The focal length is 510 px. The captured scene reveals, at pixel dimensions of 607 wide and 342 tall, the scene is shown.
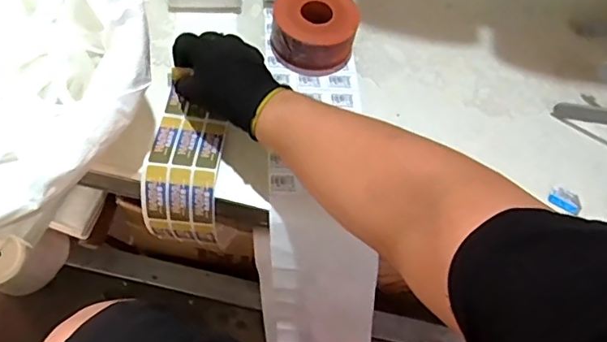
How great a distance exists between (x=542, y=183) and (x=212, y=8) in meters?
0.43

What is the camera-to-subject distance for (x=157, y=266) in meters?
0.91

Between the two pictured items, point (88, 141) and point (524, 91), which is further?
point (524, 91)

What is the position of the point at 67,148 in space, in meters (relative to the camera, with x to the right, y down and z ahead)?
(-0.203, -0.019, 0.419)

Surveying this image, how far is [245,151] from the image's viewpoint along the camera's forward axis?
525 millimetres

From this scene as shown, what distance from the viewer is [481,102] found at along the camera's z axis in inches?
23.91

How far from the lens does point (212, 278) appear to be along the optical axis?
0.91 meters

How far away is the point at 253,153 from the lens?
52.4 centimetres

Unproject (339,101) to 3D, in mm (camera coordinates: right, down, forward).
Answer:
(40, -80, 576)

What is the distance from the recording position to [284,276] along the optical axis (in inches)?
21.21

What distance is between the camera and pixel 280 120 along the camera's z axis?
17.00 inches

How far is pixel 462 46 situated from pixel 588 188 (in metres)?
0.22

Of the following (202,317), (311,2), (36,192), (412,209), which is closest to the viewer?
(412,209)

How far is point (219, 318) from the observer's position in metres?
0.89

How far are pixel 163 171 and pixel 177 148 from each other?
1.16 inches

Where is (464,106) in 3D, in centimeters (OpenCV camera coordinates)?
(18.6, -7.6, 60.2)

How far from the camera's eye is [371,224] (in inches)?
15.54

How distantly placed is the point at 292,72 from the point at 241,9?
0.395 feet

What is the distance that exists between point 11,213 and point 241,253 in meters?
0.51

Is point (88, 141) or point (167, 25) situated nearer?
point (88, 141)

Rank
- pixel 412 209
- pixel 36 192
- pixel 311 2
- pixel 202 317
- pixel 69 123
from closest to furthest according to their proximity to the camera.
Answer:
1. pixel 412 209
2. pixel 36 192
3. pixel 69 123
4. pixel 311 2
5. pixel 202 317

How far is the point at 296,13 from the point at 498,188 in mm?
327

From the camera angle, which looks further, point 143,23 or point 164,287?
point 164,287
